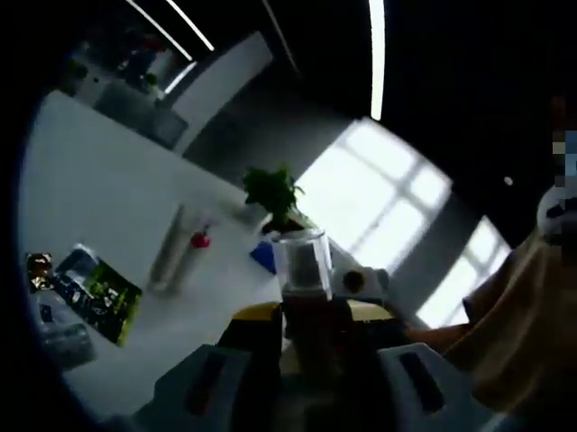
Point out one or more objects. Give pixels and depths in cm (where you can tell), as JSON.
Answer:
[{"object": "potted plant", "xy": [275, 198], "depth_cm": 101.3}, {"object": "clear square cap", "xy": [302, 265]}]

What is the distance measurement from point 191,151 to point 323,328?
372.7cm

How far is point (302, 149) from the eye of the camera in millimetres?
2565

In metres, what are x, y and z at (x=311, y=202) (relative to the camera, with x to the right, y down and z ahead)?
(0.057, -0.255, 2.495)

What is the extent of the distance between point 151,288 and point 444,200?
2918 mm

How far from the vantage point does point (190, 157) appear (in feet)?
9.38

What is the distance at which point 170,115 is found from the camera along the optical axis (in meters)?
1.27

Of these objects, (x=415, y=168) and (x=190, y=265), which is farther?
(x=415, y=168)

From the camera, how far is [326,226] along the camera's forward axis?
7.978ft

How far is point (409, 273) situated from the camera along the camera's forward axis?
2128 millimetres

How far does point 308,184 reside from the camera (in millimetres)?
2519

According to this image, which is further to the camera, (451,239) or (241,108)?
(241,108)

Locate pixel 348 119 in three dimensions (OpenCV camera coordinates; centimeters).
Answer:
(61.4, -152.3, 251.4)

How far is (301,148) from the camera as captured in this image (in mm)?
2570

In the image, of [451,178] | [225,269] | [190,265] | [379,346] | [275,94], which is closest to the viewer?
[379,346]

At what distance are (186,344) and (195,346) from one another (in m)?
0.02

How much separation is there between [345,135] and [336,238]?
1462 mm

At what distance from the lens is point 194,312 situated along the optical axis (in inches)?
11.24
